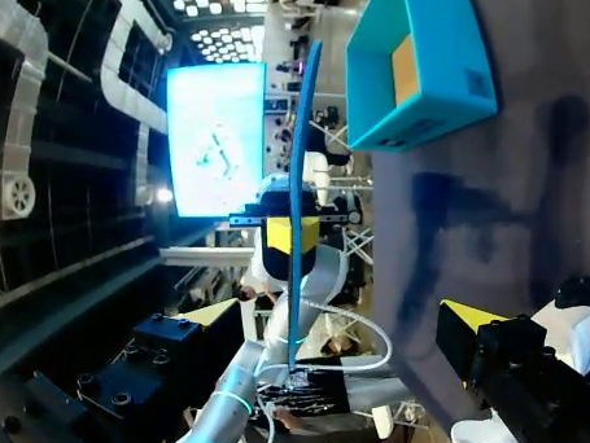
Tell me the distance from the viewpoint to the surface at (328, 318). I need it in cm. It's about 397.3 centimeters away.
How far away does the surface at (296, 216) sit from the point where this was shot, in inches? The surface at (296, 216) sits about 7.0 inches away.
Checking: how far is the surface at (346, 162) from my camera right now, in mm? About 3760 millimeters.
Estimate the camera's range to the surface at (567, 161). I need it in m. 0.184 meters from the camera.
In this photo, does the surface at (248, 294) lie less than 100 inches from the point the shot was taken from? No
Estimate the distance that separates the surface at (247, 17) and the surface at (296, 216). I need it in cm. 756.1 centimeters or so.
